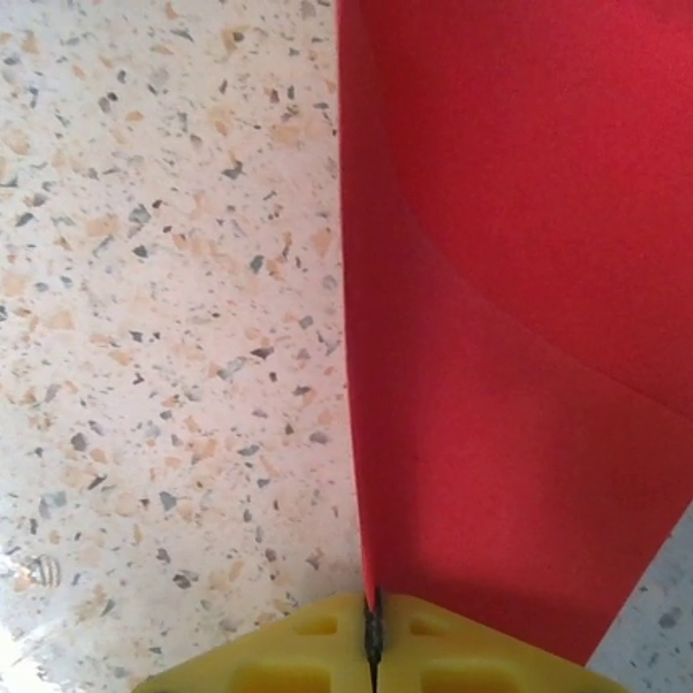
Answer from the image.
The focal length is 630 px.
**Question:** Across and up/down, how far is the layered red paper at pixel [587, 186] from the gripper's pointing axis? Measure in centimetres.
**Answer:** right by 3.9 centimetres / up by 5.5 centimetres

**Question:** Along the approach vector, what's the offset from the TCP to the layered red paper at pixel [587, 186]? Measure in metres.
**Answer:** about 0.052 metres

